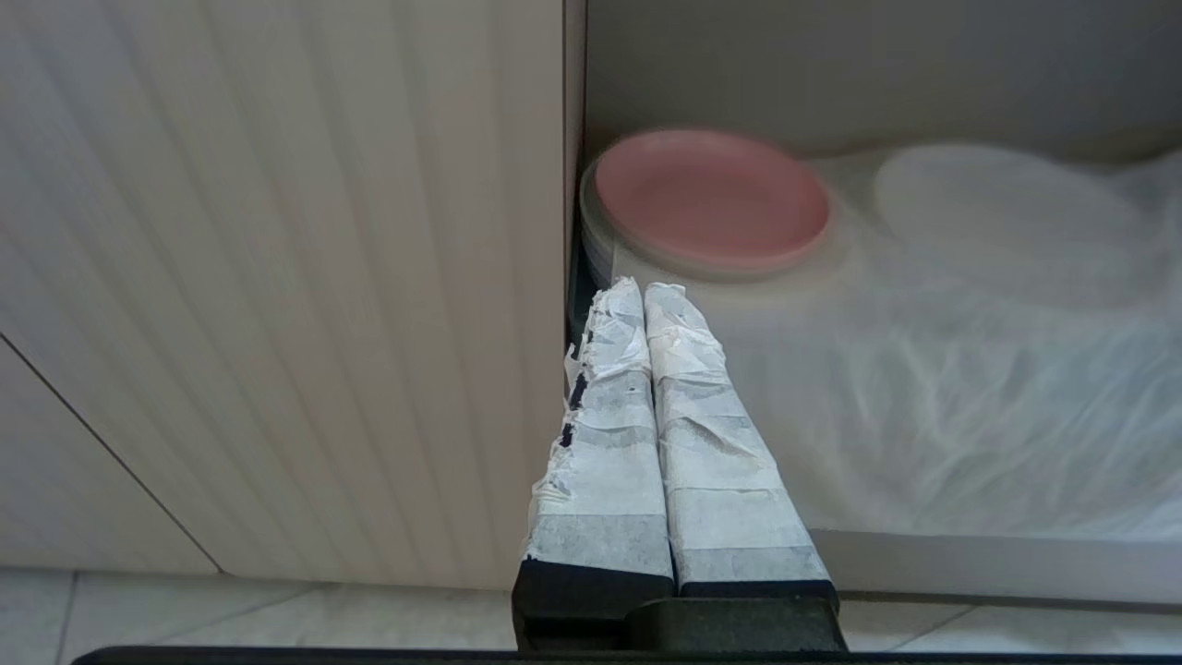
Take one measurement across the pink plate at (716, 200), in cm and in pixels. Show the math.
True size ≈ 18.7 cm
Endpoints: (596, 174), (826, 224)
Size in pixels = √((826 − 596)² + (224 − 174)²) = 235 px
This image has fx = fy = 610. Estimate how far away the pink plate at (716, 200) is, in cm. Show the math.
Depth = focal length × true size ÷ size in pixels = 610 × 18.7 ÷ 235 = 48.5 cm
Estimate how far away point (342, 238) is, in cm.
34.4
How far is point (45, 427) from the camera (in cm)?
47.2
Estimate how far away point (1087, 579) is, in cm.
68.0
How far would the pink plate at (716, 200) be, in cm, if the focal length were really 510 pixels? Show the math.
Depth = focal length × true size ÷ size in pixels = 510 × 18.7 ÷ 235 = 40.6 cm
